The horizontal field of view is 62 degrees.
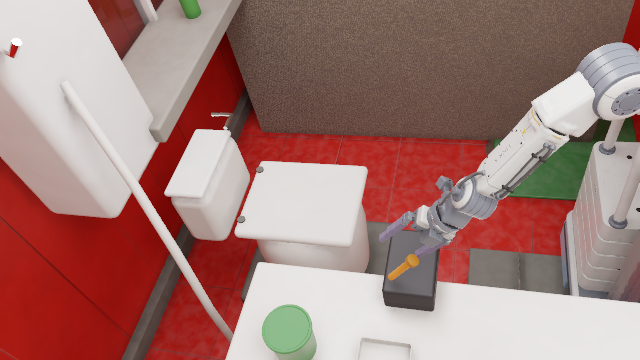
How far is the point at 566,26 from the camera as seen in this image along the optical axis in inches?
83.69

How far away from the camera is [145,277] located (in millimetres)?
2327

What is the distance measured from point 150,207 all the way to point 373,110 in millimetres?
1515

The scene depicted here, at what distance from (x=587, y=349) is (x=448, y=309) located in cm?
30.1

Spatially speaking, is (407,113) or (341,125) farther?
(341,125)

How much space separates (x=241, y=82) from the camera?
316.4 centimetres

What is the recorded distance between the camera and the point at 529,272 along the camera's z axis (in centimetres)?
219.7

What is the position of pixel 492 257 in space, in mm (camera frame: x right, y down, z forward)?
(739, 332, 2270)

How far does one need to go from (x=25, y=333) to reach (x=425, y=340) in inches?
50.78

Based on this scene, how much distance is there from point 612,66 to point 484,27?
1559mm

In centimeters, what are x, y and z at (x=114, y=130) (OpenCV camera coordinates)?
(-61.6, -14.8, 159.0)

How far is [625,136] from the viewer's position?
255.4 cm

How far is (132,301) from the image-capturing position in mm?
2246

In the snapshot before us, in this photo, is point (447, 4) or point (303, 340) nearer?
point (303, 340)

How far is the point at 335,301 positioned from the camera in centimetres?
132.0

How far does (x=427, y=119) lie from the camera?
2683mm

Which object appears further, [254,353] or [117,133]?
[117,133]

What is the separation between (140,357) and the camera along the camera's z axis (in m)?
2.24

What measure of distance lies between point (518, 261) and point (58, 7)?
1909 mm

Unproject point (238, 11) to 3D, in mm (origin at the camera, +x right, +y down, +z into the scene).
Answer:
(-372, -769, 2419)

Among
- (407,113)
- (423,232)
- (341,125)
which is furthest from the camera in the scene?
(341,125)

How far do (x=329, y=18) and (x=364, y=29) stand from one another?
0.532 ft

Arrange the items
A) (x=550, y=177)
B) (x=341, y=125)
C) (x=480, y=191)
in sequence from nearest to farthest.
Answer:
(x=480, y=191) → (x=550, y=177) → (x=341, y=125)
